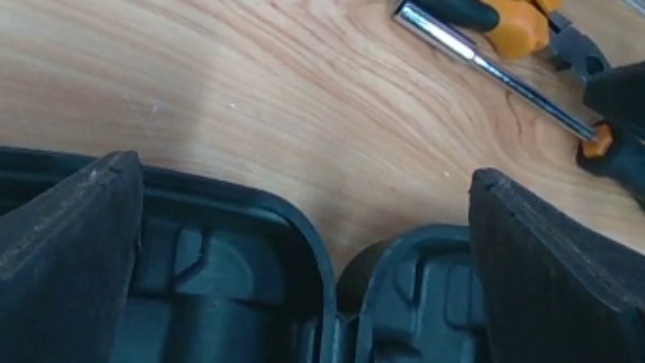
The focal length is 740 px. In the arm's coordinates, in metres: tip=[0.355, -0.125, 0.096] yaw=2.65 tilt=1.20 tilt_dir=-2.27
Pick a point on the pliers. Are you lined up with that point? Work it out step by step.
Pliers: pixel (518, 17)
Spot straight below the gripper: (211, 204)
Gap right in the picture ≈ 0.122 m
Gap up in the picture ≈ 0.081 m
Picture right, in the arm's axes = (cos(yaw), sin(yaw)) = (cos(2.65), sin(2.65)) = (-0.882, 0.472)
Picture up, in the arm's axes = (-sin(yaw), cos(yaw)) = (-0.472, -0.882)
Move = gap right × picture right + gap up × picture up = 0.122 × (-0.882, 0.472) + 0.081 × (-0.472, -0.882) = (-0.146, -0.014) m
New position = tip + move = (0.355, -0.125) + (-0.146, -0.014) = (0.209, -0.139) m
Length of the move = √((-0.146)² + (-0.014)²) = 0.147 m
Lined up (within 0.02 m)? 0.147 ≥ 0.02, so no
